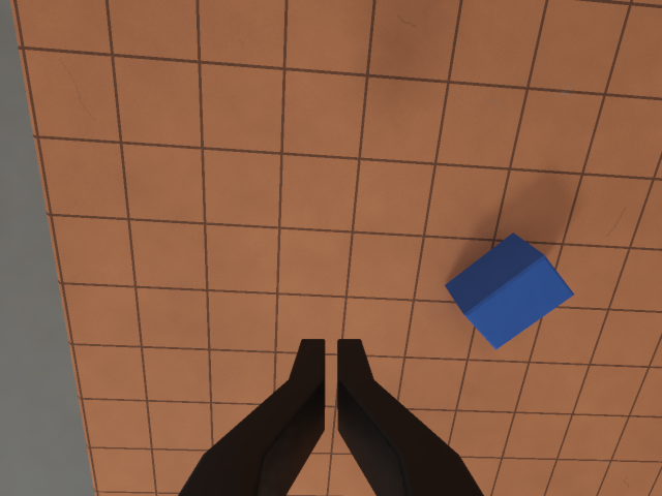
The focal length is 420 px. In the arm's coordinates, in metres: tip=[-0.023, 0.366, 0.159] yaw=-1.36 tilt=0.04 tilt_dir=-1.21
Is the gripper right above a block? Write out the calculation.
Block: pixel (508, 289)
Where the gripper would land: (325, 270)
Offset right in the picture ~ 0.067 m
Offset up in the picture ~ 0.003 m
Picture right, in the arm's axes = (cos(yaw), sin(yaw)) = (cos(-1.36), sin(-1.36)) = (0.209, -0.978)
Picture up, in the arm's axes = (-sin(yaw), cos(yaw)) = (0.978, 0.209)
Move = offset right * picture right + offset up * picture up = 0.067 * (0.209, -0.978) + 0.003 * (0.978, 0.209) = (0.017, -0.065) m
New position = tip + move = (-0.023, 0.366) + (0.017, -0.065) = (-0.006, 0.301) m
Length of the move = sqrt(0.017**2 + (-0.065)**2) = 0.067 m
Lined up (within 0.02 m)? 0.067 >= 0.02, so no
